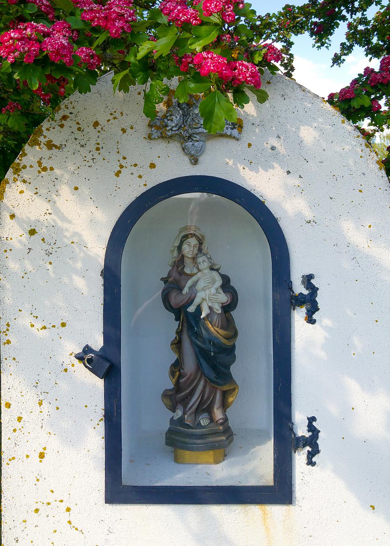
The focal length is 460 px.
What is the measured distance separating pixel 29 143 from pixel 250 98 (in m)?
1.19

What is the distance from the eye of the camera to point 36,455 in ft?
7.90

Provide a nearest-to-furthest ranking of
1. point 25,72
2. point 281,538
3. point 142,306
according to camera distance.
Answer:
point 25,72 < point 281,538 < point 142,306

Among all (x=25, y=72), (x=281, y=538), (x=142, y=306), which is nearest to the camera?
(x=25, y=72)

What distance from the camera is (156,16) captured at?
204cm

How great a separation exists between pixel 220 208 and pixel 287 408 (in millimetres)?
1215

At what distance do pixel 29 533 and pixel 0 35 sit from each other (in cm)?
240

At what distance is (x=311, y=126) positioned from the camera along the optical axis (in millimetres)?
2453

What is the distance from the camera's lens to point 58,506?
7.84ft

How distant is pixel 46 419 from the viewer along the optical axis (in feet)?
7.92

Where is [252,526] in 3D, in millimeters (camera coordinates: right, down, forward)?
(295, 1294, 2369)

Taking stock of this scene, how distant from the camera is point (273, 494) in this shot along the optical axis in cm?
236

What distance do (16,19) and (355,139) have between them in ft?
5.68

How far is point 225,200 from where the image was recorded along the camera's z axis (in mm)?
2738

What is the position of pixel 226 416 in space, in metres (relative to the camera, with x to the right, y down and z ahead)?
(0.19, 0.85, 2.74)

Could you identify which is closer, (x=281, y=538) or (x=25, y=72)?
(x=25, y=72)

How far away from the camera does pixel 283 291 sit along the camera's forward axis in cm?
240

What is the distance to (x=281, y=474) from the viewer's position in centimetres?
236

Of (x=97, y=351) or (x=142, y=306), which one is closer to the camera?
(x=97, y=351)

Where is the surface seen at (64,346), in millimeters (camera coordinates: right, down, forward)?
(-678, 384, 2422)

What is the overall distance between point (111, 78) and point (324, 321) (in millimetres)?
1669

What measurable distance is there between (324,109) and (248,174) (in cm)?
53

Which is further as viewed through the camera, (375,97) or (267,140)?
(375,97)
